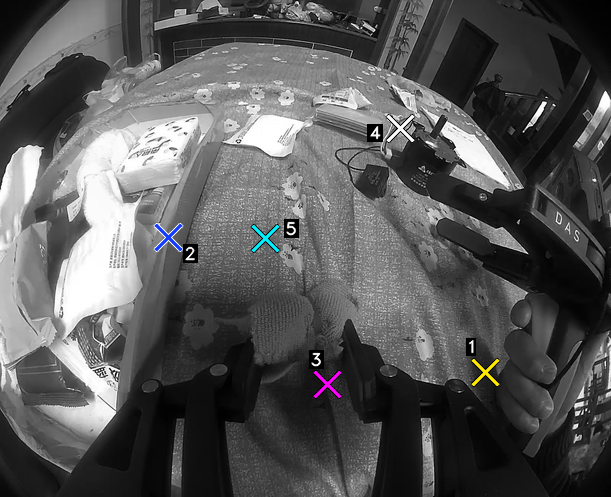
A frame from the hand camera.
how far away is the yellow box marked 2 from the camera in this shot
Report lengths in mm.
approximately 99 mm
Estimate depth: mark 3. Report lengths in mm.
approximately 122 mm
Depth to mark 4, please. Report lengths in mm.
approximately 286 mm
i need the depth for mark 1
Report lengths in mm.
approximately 138 mm
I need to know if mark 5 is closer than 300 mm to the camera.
yes
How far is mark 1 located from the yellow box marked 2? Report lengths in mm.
approximately 247 mm
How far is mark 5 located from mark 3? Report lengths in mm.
approximately 106 mm
